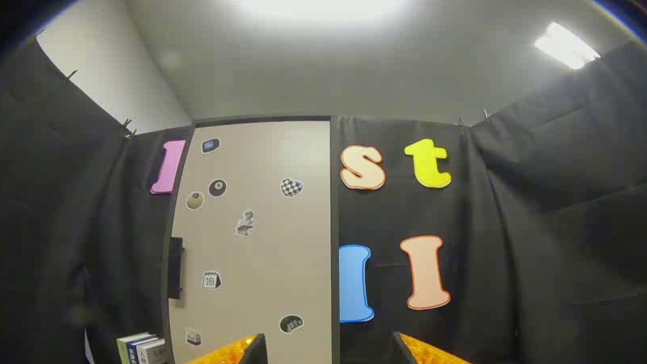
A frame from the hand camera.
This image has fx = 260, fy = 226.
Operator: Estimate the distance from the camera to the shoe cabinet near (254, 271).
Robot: About 467 mm
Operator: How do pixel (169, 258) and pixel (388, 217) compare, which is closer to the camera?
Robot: Pixel (169, 258)
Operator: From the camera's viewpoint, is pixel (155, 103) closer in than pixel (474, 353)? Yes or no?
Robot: No
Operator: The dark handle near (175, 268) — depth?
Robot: About 451 mm
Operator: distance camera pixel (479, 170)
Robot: About 989 mm
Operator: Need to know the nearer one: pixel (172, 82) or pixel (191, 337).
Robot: Pixel (191, 337)
